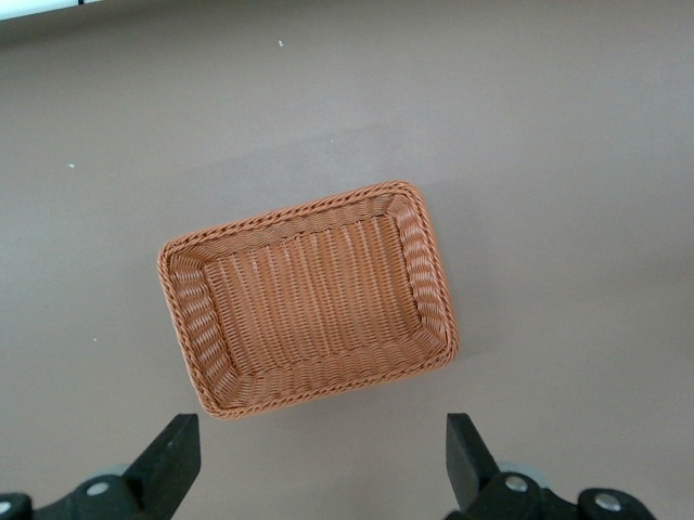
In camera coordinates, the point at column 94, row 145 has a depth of 56.3 cm.
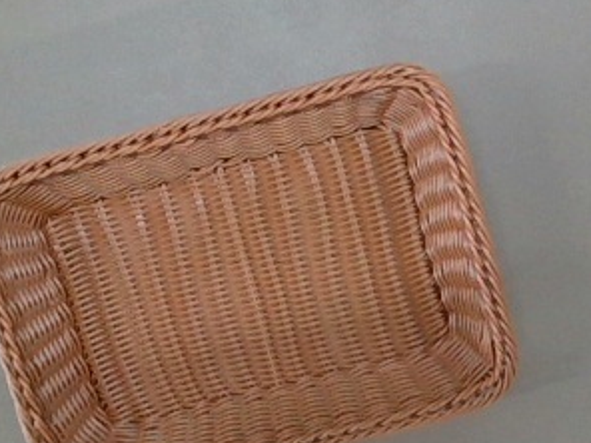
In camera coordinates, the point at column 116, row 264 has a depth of 58.1 cm.
